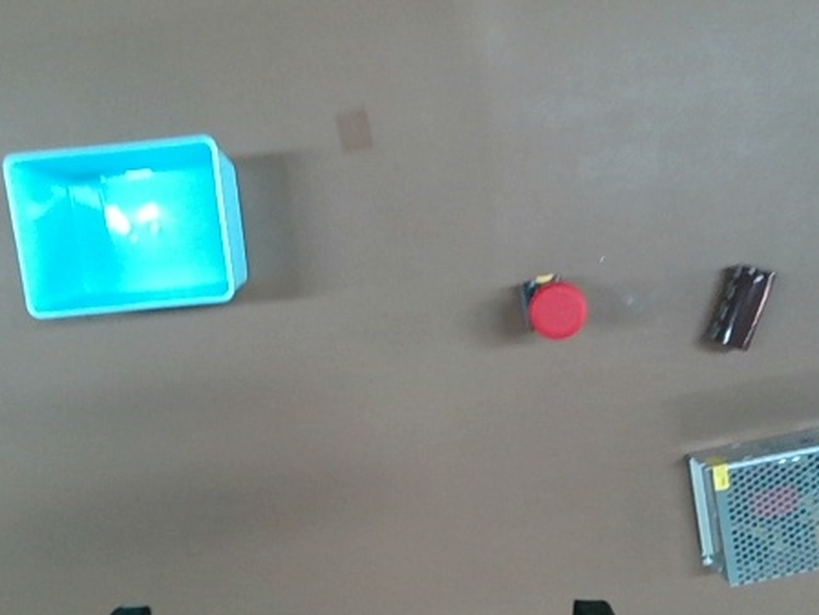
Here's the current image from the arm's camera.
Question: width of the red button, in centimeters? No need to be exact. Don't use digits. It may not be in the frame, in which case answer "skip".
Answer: Four centimetres

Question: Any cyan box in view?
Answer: Yes

